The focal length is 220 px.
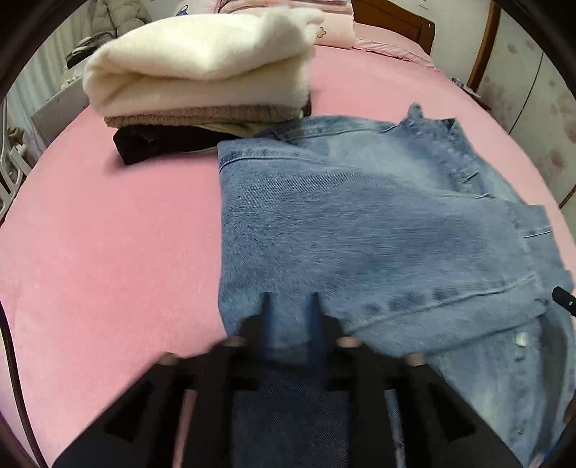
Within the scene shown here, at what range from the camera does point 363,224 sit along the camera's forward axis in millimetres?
152

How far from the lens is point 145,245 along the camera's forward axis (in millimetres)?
164

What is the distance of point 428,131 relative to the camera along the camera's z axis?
27.8cm

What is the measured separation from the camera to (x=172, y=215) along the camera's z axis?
0.182 metres

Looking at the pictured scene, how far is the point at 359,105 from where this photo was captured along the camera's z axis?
0.333 m

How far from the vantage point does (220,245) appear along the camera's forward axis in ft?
0.548

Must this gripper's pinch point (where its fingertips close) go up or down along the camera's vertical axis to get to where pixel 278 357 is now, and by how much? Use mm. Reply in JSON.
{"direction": "down", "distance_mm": 27}

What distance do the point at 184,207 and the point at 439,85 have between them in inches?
45.37

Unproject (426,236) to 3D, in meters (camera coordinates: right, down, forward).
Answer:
(0.105, -0.006, 0.146)

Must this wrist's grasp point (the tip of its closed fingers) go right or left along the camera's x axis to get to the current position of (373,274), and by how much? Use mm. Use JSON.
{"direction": "right", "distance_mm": 57}

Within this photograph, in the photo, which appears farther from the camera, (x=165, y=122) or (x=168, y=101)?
(x=165, y=122)

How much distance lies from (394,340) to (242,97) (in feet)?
0.749

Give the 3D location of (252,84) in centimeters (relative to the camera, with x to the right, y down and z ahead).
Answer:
(-3.1, -14.3, 15.9)

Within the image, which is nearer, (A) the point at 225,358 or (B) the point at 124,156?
(A) the point at 225,358

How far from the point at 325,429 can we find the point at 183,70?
11.29 inches

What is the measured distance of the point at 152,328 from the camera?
12.8 cm

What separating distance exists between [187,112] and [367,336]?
0.839ft

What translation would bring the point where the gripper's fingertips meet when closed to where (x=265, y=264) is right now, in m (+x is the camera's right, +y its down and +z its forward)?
(-0.013, -0.022, 0.005)

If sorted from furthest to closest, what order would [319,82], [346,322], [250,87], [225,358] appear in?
1. [319,82]
2. [250,87]
3. [346,322]
4. [225,358]

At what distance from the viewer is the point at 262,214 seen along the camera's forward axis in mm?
153

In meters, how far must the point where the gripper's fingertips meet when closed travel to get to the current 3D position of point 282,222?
0.053

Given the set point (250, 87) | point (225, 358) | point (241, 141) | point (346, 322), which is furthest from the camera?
point (241, 141)

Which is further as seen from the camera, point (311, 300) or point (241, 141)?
point (241, 141)

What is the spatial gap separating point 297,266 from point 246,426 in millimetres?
105

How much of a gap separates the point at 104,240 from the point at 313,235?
0.652ft

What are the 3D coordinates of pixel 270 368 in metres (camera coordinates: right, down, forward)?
(-0.009, 0.069, 0.109)

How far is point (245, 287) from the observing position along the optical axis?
5.04 inches
